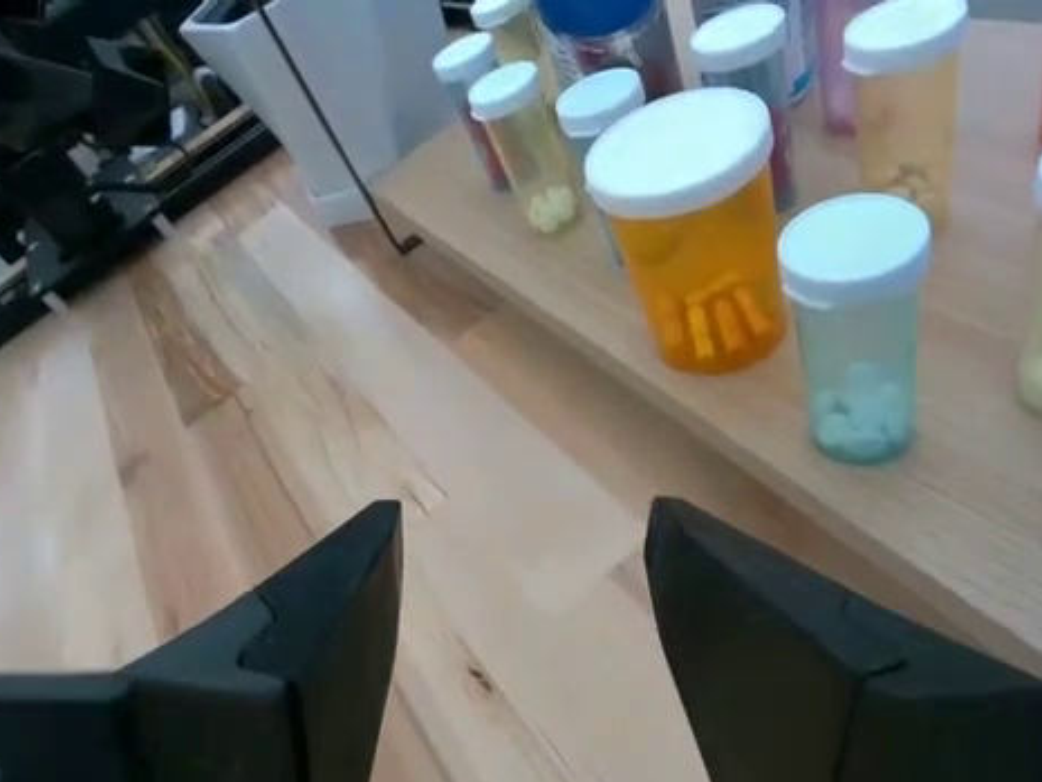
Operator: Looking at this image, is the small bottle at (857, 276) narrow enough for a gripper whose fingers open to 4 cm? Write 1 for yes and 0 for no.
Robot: 1
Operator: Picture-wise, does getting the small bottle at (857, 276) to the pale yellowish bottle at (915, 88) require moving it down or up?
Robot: up
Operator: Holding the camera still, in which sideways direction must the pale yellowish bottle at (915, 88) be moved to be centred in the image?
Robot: left
